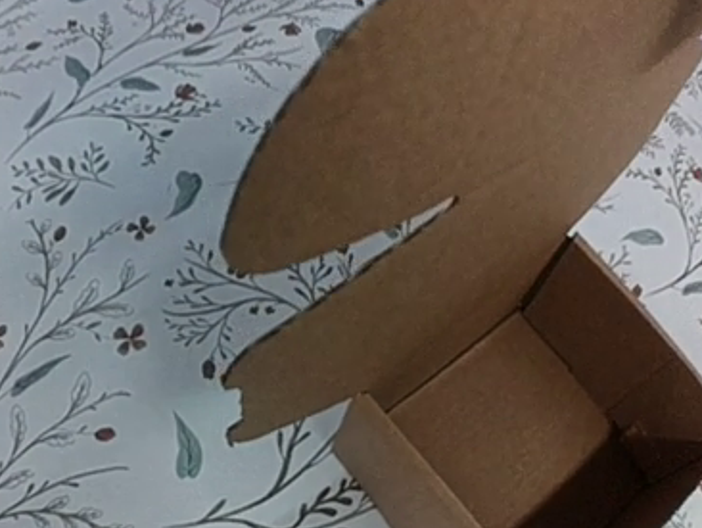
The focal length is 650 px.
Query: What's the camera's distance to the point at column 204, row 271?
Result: Around 28.0 cm.
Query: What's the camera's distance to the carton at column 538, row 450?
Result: Around 25.6 cm.
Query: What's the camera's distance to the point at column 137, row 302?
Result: Around 26.8 cm.
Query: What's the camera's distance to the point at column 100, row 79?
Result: Around 33.0 cm.
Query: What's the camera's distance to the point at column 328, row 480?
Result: Around 24.2 cm.
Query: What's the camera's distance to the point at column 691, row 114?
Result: Around 38.1 cm.
